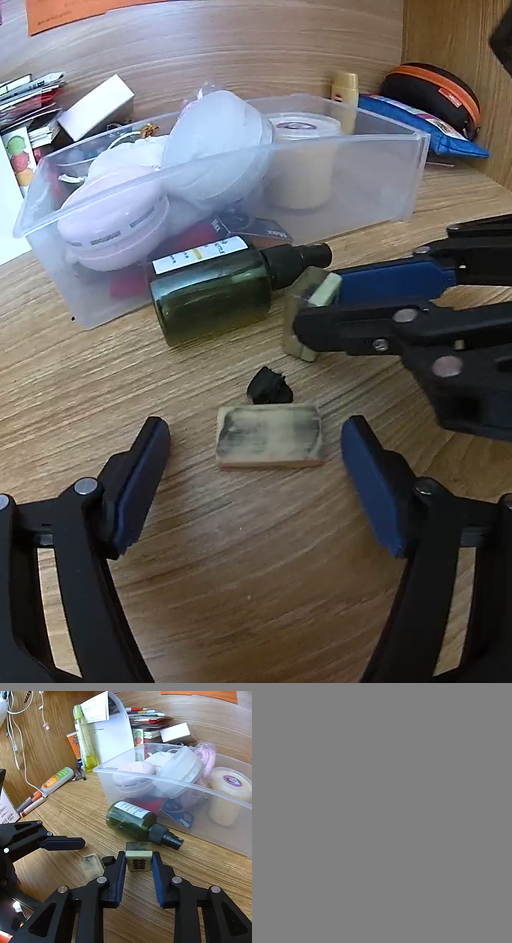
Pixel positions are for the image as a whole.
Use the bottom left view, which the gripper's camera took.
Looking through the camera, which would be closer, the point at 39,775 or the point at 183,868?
the point at 183,868

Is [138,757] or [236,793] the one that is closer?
[236,793]

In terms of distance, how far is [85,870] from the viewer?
133 mm

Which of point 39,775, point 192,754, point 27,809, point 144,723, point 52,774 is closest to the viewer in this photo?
point 192,754

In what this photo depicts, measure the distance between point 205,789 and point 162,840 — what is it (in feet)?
0.224

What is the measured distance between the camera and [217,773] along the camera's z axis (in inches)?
5.26

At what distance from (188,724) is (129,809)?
308 mm

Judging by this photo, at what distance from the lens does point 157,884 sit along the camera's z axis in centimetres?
7.9

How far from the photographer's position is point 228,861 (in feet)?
0.373

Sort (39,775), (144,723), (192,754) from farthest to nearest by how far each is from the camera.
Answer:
(39,775) > (144,723) > (192,754)

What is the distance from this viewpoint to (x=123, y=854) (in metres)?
0.113

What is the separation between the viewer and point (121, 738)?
0.276 m

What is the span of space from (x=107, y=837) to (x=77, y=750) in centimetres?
35.0

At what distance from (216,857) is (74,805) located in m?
0.265

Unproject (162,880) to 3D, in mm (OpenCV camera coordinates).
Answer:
(23, 42, 76)

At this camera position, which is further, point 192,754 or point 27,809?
point 27,809

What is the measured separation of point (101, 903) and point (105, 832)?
12.7 centimetres

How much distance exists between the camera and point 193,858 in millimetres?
130

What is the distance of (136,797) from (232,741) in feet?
0.994

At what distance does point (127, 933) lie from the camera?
8.5cm

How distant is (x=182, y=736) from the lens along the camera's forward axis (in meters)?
0.229

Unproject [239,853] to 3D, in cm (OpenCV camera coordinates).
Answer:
(14.5, 4.4, 11.2)

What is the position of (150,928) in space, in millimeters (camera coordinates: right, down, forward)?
(21, 104, 85)
